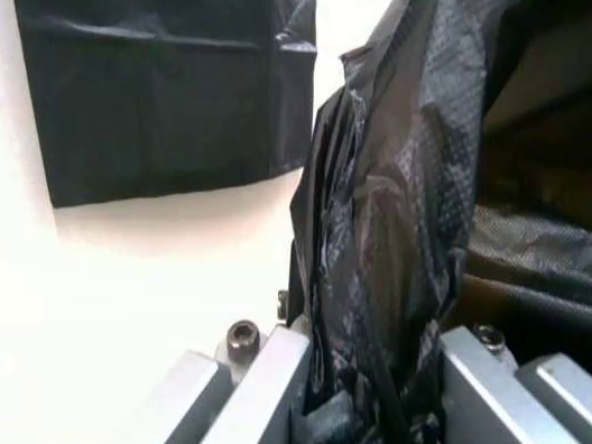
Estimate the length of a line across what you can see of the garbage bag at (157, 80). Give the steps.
Real span ~ 29.2 cm
Opposite edges: (28, 80), (312, 80)
Span in the image = 312 - 28 = 284 px
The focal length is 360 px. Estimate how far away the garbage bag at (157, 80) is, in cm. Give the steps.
Depth = focal length * real span / span in the image = 360 * 29.2 / 284 = 37.0 cm
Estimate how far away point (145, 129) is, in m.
0.359
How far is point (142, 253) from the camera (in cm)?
42.7
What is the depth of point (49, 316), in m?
0.382
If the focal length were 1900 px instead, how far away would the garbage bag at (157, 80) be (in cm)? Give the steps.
Depth = focal length * real span / span in the image = 1900 * 29.2 / 284 = 195.4 cm
